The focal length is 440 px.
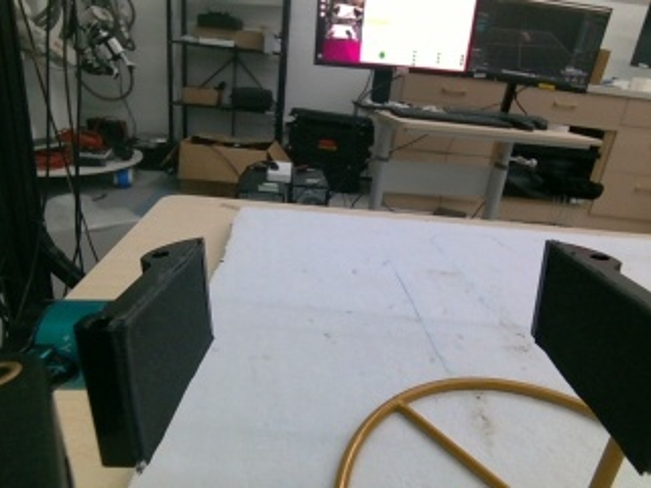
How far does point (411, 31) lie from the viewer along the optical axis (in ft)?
5.503

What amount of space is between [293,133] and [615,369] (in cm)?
270.4

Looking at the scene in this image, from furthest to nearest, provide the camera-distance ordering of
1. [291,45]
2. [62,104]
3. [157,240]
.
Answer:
[291,45] → [62,104] → [157,240]

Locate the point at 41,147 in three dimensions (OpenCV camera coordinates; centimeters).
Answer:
(-155.9, -53.2, 242.7)

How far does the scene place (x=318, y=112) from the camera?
263.0 cm

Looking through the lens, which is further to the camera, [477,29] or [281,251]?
[477,29]

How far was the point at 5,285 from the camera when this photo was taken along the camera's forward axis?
1.025 metres

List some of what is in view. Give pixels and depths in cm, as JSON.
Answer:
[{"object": "white mat", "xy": [387, 306], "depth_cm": 29.4}]

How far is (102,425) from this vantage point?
0.069 m

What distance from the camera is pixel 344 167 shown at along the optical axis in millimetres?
2635

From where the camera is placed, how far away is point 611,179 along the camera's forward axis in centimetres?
272.8

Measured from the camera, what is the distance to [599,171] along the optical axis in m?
2.721

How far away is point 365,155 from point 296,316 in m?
2.386

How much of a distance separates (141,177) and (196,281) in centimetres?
309.7

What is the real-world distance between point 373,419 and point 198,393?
0.079 meters

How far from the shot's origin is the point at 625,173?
8.900ft

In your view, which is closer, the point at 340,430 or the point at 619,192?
the point at 340,430

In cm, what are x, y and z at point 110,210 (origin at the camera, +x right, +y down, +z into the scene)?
(-111.2, -17.4, 229.5)
